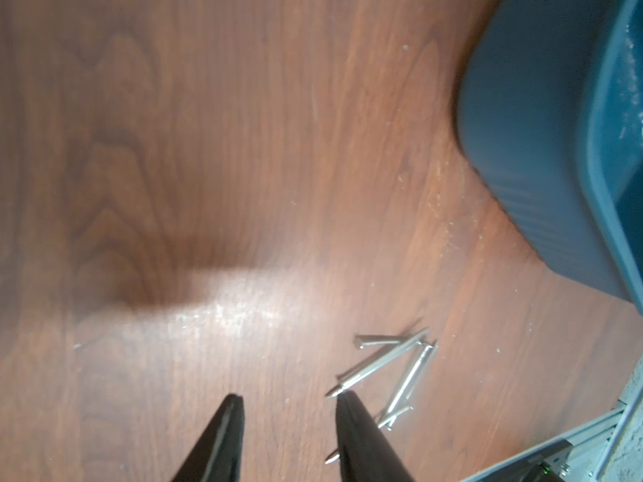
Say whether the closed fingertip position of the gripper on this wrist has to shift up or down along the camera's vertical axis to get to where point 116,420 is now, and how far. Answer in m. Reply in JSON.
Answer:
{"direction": "down", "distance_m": 0.026}

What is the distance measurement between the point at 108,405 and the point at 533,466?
50.2 cm

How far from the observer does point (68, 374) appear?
100 millimetres

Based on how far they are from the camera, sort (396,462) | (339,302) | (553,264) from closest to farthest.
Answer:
1. (396,462)
2. (339,302)
3. (553,264)

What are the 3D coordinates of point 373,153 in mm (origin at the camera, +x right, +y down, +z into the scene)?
(26, -42, 142)

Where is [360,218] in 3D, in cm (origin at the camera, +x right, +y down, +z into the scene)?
(2.0, -1.1, 14.9)

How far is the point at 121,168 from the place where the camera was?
0.091 metres

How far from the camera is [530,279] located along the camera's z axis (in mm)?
253

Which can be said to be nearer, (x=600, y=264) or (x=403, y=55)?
(x=403, y=55)

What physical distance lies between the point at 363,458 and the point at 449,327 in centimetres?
17.6

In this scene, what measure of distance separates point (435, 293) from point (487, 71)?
126 millimetres

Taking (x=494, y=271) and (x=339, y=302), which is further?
(x=494, y=271)

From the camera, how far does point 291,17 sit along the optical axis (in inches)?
4.17

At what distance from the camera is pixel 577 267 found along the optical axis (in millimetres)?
199

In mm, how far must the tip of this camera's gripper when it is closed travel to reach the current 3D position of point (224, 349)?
53

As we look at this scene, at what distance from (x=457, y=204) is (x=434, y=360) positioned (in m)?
0.116

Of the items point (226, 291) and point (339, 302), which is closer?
point (226, 291)

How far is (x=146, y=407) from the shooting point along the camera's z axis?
4.70 inches

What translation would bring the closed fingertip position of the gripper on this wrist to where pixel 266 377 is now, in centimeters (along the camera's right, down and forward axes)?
(-2.1, 2.1, 5.4)

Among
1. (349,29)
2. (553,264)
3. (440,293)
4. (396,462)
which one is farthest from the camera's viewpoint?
(553,264)

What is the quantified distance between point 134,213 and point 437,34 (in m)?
0.161

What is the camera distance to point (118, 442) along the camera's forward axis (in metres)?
0.117

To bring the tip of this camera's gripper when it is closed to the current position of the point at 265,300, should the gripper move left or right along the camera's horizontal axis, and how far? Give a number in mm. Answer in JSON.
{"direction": "left", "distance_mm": 19}

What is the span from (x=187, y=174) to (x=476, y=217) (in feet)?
0.602

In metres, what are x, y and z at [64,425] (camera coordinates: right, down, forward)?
(-0.110, 0.074, 0.104)

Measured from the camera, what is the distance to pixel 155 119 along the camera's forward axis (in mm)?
92

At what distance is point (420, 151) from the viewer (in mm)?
157
